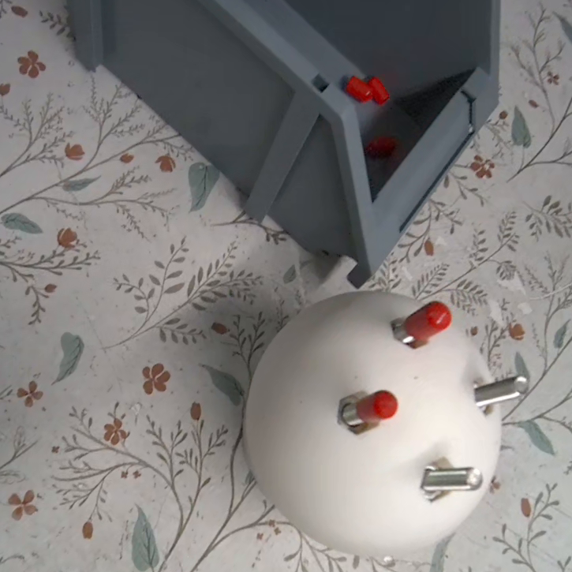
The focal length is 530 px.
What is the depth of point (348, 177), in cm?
25.4
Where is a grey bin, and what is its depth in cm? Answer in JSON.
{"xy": [252, 54], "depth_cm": 24.0}
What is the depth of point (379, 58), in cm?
35.9
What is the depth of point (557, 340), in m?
0.370
